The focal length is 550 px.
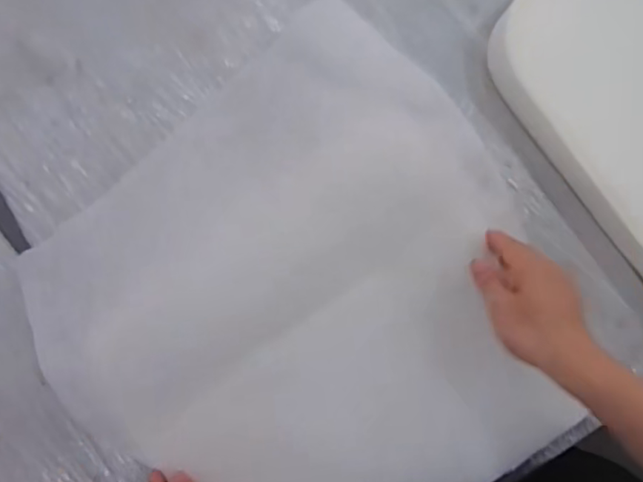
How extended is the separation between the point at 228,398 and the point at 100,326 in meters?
0.163

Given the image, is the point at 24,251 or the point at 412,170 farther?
the point at 24,251

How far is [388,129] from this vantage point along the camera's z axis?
0.588 m

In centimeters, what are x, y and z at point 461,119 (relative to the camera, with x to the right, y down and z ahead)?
(14.6, -12.3, 58.9)

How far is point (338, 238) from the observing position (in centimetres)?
58.8

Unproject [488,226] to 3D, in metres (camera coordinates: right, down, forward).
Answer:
(0.178, -0.013, 0.589)

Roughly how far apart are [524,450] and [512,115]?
1.230 feet

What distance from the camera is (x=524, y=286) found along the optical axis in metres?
0.493

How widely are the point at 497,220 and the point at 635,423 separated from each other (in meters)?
0.249

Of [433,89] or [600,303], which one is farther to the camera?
[600,303]

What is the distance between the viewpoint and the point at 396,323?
0.595m

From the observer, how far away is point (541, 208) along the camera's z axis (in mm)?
657

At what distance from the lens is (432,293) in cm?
59.2

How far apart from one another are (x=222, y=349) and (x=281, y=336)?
0.221ft

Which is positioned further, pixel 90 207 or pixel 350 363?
pixel 90 207

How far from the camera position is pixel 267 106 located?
2.078ft

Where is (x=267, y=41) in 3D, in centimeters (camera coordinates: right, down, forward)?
(-6.1, -22.7, 66.3)

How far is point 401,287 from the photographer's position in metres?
0.592

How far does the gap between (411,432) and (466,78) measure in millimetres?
404

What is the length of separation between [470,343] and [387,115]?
259mm

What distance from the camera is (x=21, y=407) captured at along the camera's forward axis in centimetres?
67.0
